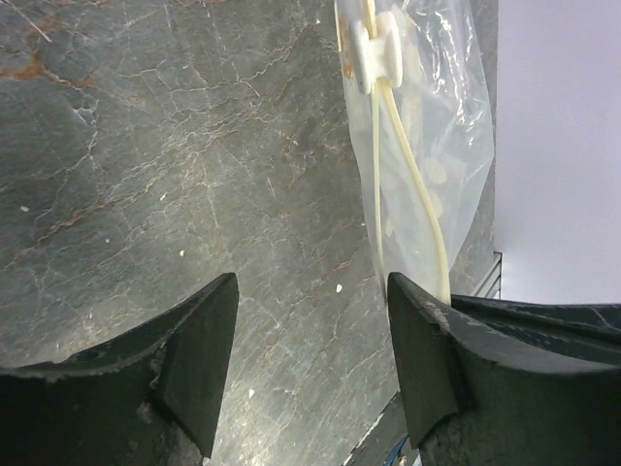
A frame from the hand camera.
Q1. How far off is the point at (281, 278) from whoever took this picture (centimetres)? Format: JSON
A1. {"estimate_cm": 22.8}

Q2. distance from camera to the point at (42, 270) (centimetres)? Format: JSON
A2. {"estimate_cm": 12.9}

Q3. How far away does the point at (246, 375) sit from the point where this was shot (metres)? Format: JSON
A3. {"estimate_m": 0.212}

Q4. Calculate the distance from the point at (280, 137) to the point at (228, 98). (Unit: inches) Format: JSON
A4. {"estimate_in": 1.6}

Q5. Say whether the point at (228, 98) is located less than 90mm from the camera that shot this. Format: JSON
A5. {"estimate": false}

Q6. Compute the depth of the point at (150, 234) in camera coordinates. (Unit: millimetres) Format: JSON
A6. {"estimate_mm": 160}

